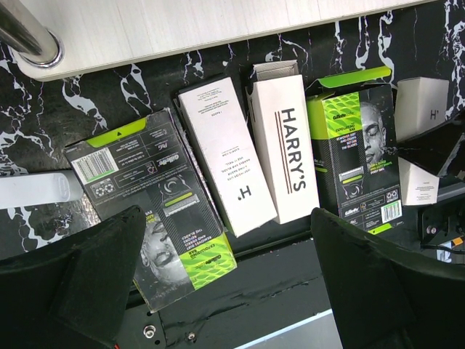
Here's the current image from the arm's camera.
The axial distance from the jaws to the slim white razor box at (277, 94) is 18.7 cm.
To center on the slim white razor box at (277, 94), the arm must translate right.
